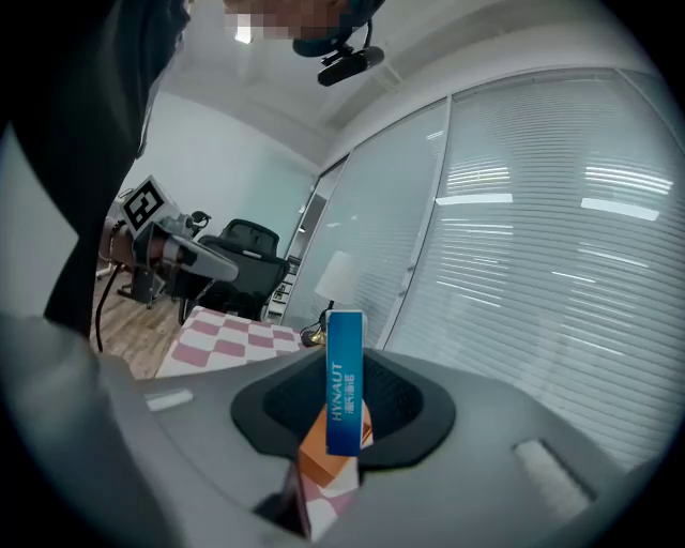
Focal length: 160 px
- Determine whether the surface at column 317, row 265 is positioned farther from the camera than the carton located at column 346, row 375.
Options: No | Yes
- Yes
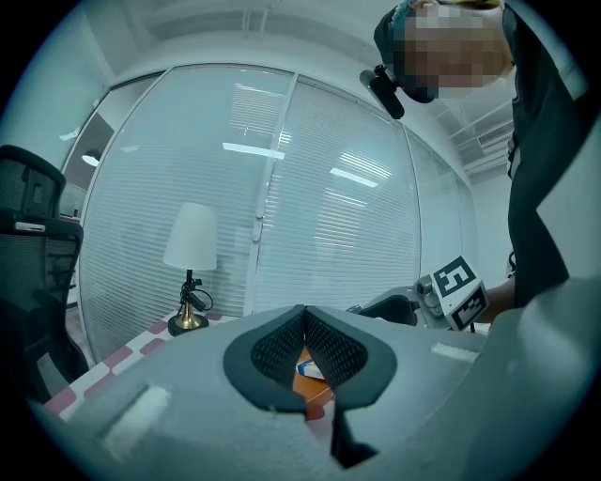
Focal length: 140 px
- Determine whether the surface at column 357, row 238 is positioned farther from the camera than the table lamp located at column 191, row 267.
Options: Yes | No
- Yes
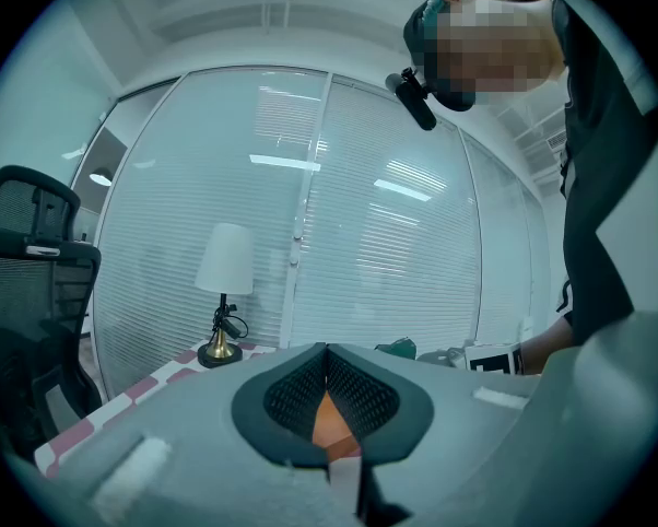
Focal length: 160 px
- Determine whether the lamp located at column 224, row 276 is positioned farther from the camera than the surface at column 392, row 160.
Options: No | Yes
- No
